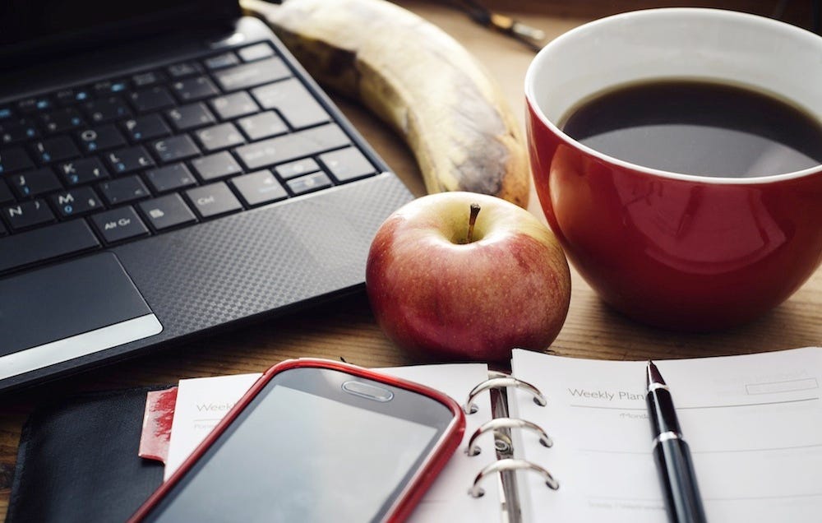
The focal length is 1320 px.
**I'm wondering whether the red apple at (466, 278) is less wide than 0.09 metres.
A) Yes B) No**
A

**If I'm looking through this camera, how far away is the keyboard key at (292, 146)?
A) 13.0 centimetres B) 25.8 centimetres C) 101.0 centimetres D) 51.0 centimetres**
D

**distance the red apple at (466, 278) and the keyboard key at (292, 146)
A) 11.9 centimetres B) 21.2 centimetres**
A

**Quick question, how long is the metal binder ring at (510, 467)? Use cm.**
2.2 centimetres.

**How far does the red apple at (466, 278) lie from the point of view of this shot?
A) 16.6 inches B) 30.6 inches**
A

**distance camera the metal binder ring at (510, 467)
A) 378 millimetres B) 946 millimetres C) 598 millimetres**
A

